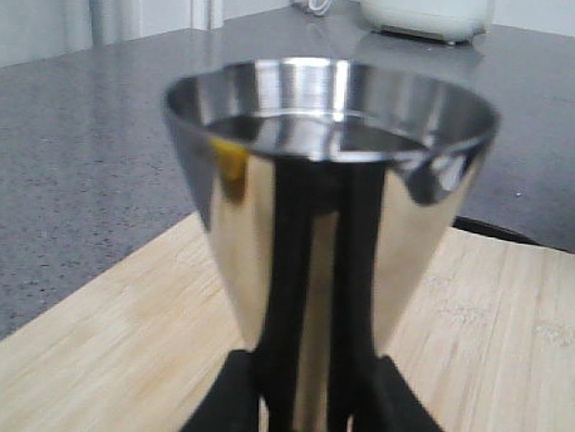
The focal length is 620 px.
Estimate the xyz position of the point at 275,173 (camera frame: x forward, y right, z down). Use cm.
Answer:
(6.8, -0.1, -0.5)

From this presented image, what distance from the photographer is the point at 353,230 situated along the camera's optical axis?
73mm

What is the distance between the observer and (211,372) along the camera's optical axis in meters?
0.222

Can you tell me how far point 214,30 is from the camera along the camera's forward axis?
87.7 centimetres

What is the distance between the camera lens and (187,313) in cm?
25.2

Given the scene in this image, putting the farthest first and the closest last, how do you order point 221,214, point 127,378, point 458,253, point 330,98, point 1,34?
point 1,34 > point 458,253 > point 127,378 > point 330,98 > point 221,214

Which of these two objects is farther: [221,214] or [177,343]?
[177,343]

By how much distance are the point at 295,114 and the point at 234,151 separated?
0.043 metres

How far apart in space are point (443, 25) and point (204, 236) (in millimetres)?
747

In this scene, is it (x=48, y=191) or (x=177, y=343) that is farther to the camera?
(x=48, y=191)

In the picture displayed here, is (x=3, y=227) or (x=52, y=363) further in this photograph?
(x=3, y=227)

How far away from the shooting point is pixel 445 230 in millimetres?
85

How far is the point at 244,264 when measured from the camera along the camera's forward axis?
3.19 inches

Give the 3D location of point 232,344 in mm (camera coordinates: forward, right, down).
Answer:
(237, -21, 49)

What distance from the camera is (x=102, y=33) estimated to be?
73.2 centimetres

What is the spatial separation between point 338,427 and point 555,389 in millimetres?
173

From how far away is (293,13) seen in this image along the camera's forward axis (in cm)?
108.8

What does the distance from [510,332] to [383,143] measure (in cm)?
18.2

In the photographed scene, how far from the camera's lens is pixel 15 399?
0.665 ft

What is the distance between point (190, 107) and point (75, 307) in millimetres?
176

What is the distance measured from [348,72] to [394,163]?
47mm

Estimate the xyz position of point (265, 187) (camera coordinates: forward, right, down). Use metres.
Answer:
(0.070, -0.002, -0.003)

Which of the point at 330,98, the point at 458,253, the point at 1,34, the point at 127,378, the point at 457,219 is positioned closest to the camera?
the point at 330,98
